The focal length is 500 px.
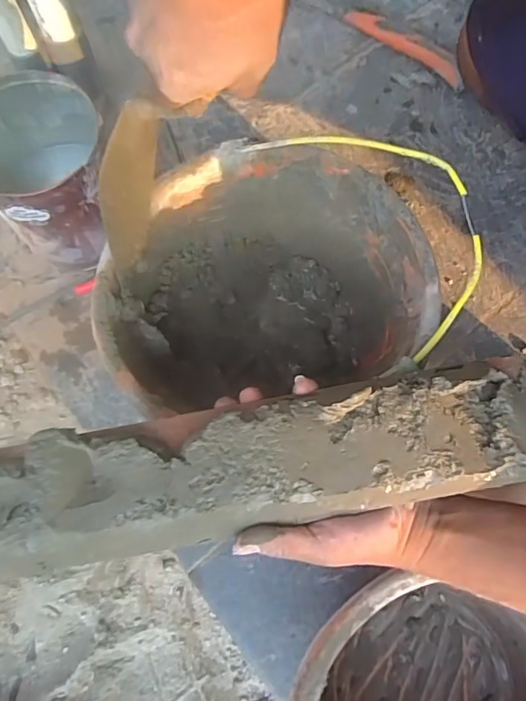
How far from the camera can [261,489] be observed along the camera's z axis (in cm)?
31.1

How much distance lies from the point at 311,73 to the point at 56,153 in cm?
36.6

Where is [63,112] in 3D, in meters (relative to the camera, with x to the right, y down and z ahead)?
(-0.229, -0.272, 0.580)

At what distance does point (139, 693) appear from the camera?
57.1cm

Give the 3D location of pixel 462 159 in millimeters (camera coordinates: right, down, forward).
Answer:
(267, -257, 670)

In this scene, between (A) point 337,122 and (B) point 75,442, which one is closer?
(B) point 75,442

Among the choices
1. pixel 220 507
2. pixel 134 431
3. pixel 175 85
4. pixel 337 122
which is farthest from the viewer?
pixel 337 122

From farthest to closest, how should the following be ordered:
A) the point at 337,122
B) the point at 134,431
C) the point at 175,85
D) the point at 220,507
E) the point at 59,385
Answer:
the point at 337,122 > the point at 59,385 > the point at 134,431 > the point at 220,507 > the point at 175,85

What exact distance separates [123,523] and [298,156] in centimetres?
33.6

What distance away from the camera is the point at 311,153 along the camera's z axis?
1.475 feet

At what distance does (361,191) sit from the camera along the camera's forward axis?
45.1cm

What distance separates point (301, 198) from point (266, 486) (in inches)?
11.94

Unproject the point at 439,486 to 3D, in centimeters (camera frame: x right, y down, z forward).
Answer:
(11.2, 8.6, 31.6)

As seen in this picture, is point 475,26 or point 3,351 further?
point 3,351

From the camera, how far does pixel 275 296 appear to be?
22.77 inches

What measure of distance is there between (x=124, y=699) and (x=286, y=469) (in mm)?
441

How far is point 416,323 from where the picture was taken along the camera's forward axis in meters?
0.425

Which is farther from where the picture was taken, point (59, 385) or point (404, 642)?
point (59, 385)

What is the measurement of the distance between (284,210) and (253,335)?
14.0 centimetres

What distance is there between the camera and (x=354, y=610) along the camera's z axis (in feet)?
1.141

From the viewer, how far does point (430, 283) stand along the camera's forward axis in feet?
1.352

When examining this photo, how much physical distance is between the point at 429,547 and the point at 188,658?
38.7 centimetres

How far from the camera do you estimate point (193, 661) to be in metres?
0.570
